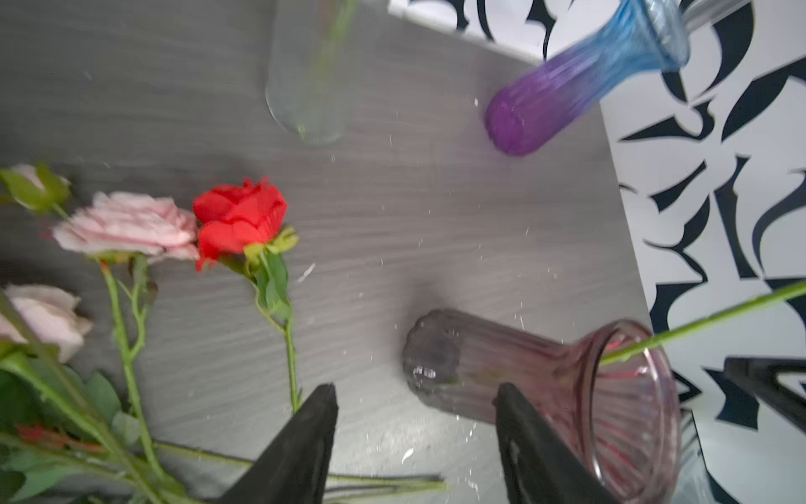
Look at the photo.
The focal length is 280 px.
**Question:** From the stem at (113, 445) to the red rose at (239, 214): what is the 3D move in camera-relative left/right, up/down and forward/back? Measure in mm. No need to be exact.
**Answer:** right 70, up 150, forward 26

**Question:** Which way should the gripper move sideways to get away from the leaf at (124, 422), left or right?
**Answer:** right

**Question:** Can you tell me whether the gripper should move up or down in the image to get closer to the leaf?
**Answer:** down

